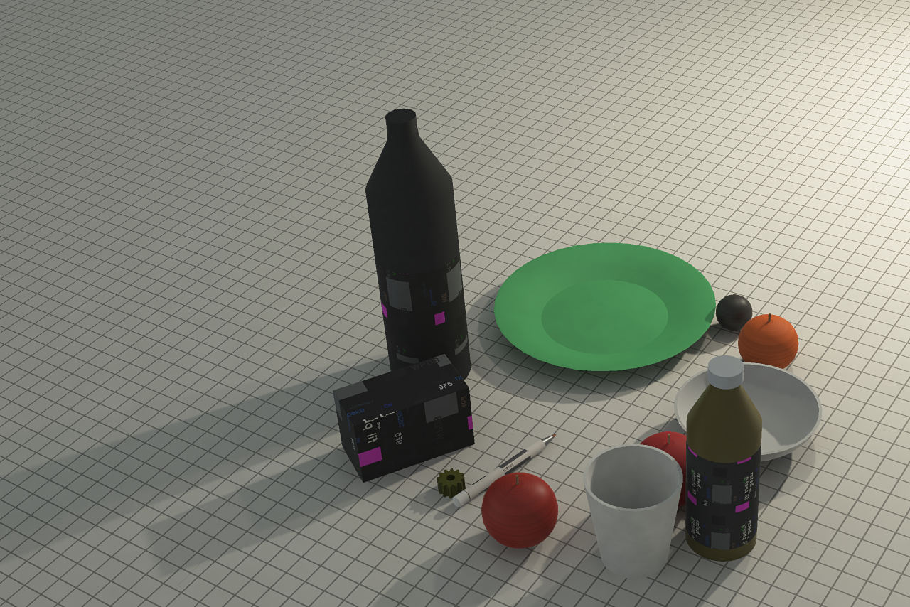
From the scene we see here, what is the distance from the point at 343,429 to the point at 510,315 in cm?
26.8

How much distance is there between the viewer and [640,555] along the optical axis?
4.175ft

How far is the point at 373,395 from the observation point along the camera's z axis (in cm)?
142.3

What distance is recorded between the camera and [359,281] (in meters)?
1.72

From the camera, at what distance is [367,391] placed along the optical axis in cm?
142.9

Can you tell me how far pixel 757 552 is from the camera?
4.295 ft

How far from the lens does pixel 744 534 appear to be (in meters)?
1.29

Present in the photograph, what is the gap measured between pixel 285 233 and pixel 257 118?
0.33 metres

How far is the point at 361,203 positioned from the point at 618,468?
26.99 inches

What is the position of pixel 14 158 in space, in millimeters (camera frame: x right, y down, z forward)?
(-630, -208, 2058)

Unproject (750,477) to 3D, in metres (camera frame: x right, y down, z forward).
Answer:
(0.257, 0.151, 1.253)

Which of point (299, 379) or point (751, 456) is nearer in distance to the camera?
point (751, 456)

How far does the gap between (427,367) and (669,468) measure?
28.8cm

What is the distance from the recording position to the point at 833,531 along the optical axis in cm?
132.3

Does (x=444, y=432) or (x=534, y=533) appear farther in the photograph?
(x=444, y=432)

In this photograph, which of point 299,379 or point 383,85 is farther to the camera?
point 383,85

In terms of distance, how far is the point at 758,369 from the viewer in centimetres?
147.5
